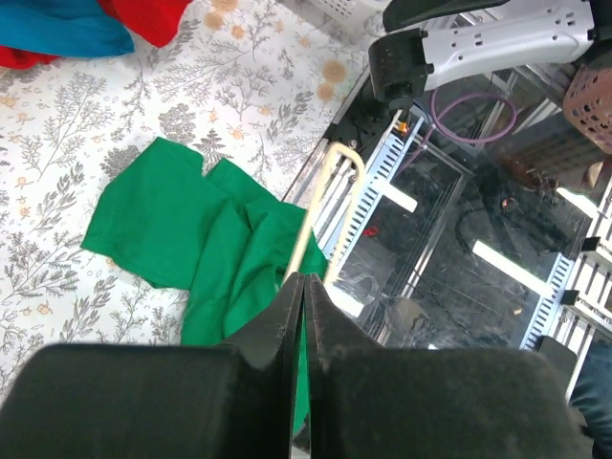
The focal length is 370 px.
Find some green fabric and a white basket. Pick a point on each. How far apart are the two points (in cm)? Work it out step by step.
Green fabric: at (211, 236), depth ≈ 49.1 cm
White basket: at (351, 13), depth ≈ 57.2 cm
Gap in the image plane ≈ 39.6 cm
Depth gap = 57.2 - 49.1 = 8.1 cm
Straight-line distance = √(gap in the image plane² + depth gap²) = √(39.6² + 8.1²) = 40.4 cm
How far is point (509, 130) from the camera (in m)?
0.672
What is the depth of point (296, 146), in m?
0.577
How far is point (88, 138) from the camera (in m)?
0.511
